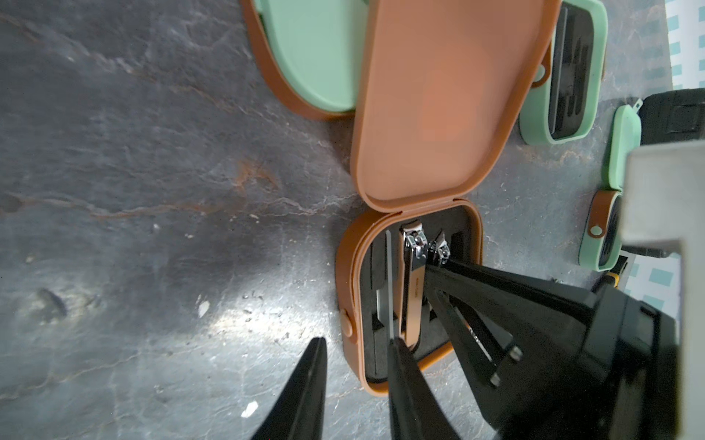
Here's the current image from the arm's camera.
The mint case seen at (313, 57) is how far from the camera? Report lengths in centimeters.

It's roughly 8.6cm from the lens.

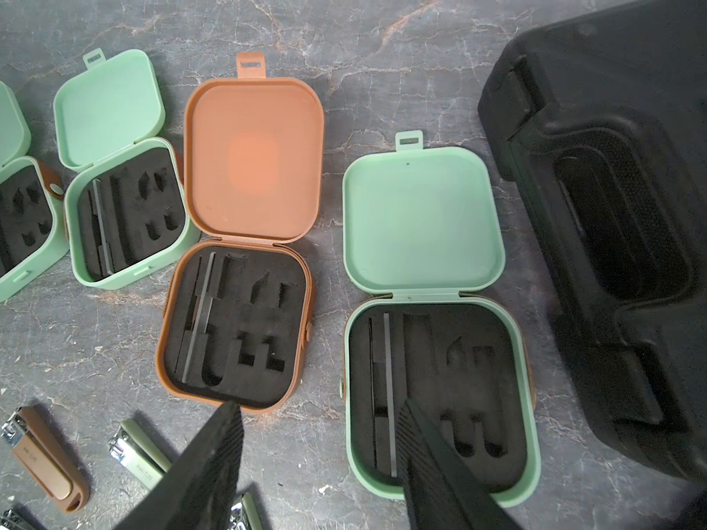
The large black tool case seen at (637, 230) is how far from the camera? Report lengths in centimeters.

It's roughly 17.9cm from the lens.

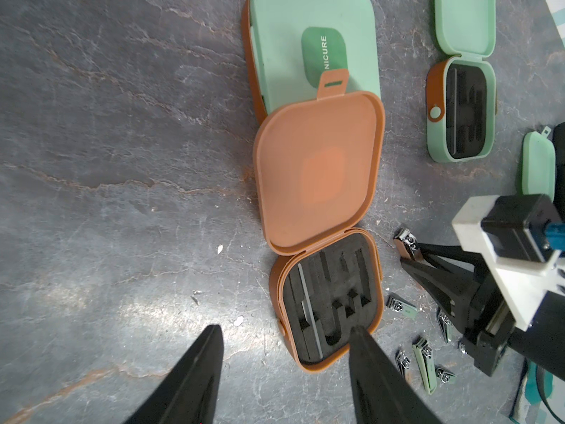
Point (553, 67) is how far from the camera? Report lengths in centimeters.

It's roughly 39.5cm from the lens.

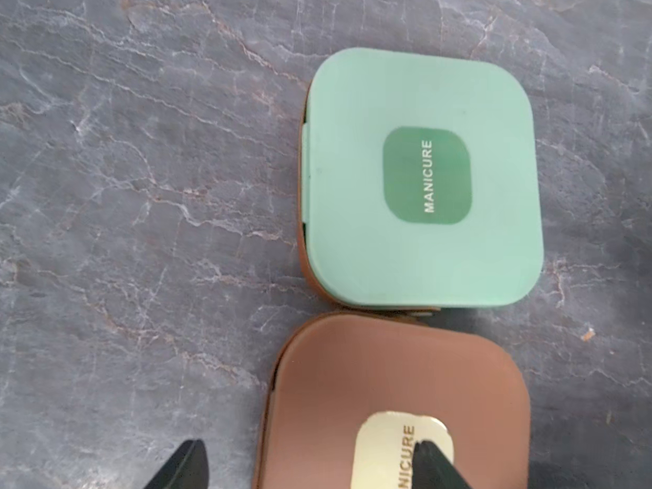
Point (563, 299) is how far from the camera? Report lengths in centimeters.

It's roughly 19.2cm from the lens.

